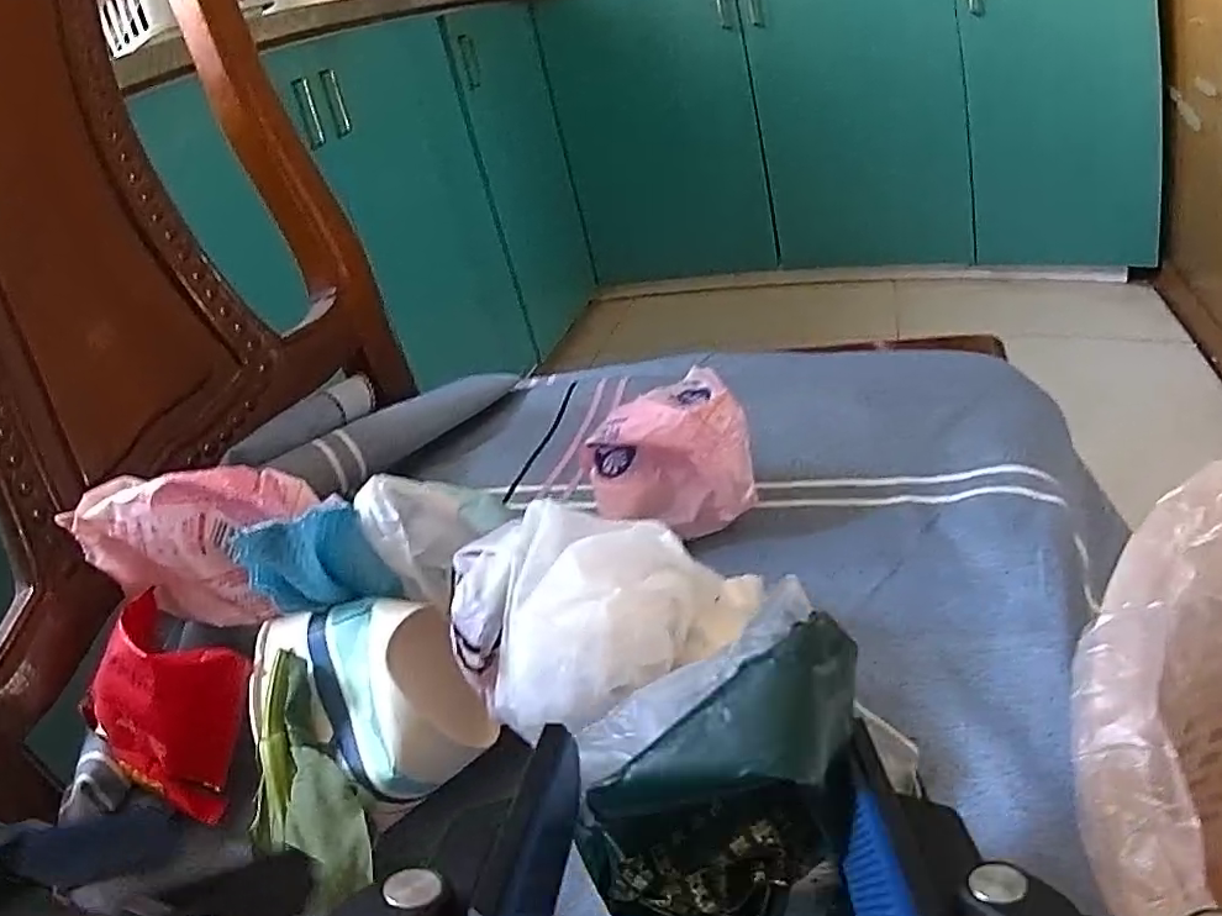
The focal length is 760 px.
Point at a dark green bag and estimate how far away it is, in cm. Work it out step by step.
Position in the image: (722, 832)
Endpoints: (589, 792), (849, 791)
Span in pixels = √((849 - 589)² + (792 - 791)²) = 260 px
Real span ≈ 3.7 cm
Depth = focal length × real span / span in pixels = 760 × 3.7 / 260 = 10.8 cm
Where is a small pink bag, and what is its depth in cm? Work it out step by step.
Position in the image: (674, 454)
Endpoints: (591, 467), (749, 444)
Span in pixels = √((749 - 591)² + (467 - 444)²) = 160 px
Real span ≈ 6.3 cm
Depth = focal length × real span / span in pixels = 760 × 6.3 / 160 = 29.9 cm
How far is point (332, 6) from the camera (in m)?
0.720
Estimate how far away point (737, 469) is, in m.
0.287
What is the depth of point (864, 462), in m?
0.332
